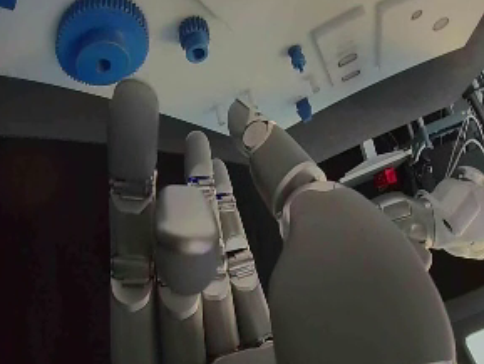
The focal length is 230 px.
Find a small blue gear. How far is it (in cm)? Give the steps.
Location: (195, 37)
Endpoints: (194, 17), (194, 62)
Span in pixels = 62 - 17 = 45 px
Real span ≈ 2.6 cm
Distance = focal length · real span / span in pixels = 230 · 2.6 / 45 = 13.3 cm
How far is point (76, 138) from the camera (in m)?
0.177
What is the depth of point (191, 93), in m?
0.202
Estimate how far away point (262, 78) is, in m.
0.223
